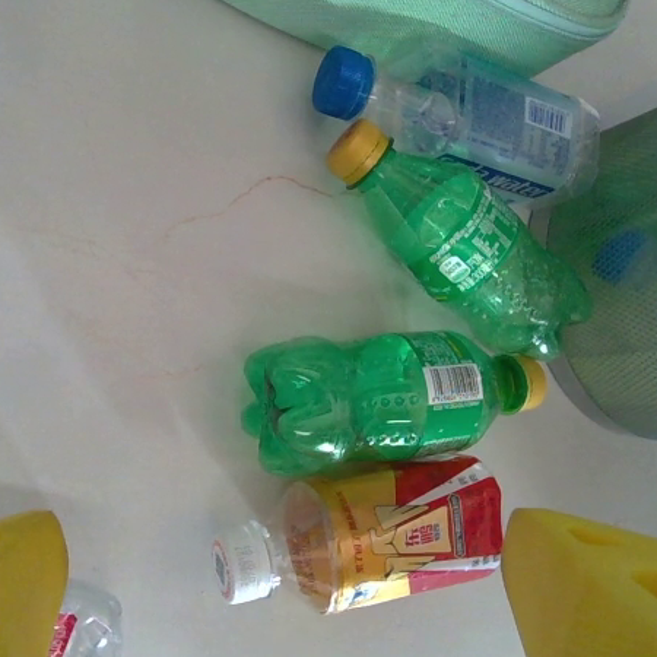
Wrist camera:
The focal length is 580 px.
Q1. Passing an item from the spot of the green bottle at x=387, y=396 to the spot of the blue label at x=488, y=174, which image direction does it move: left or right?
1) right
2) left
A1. 1

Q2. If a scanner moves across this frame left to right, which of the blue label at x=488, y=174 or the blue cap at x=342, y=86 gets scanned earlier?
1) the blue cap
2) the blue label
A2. 1

